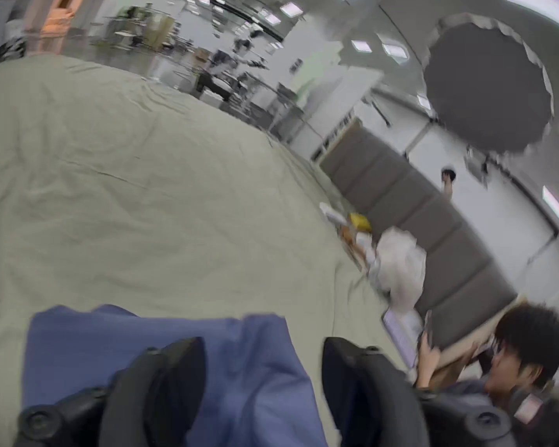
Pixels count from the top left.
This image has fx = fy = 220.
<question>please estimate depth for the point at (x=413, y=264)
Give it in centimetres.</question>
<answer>approx. 57.7 centimetres</answer>
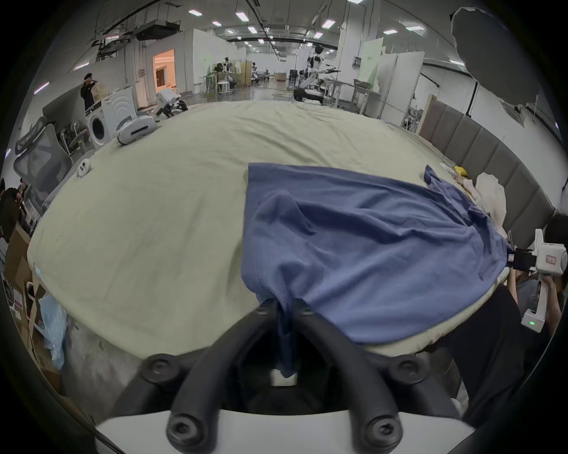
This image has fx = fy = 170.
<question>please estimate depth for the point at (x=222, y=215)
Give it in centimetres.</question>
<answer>approx. 20.9 centimetres</answer>
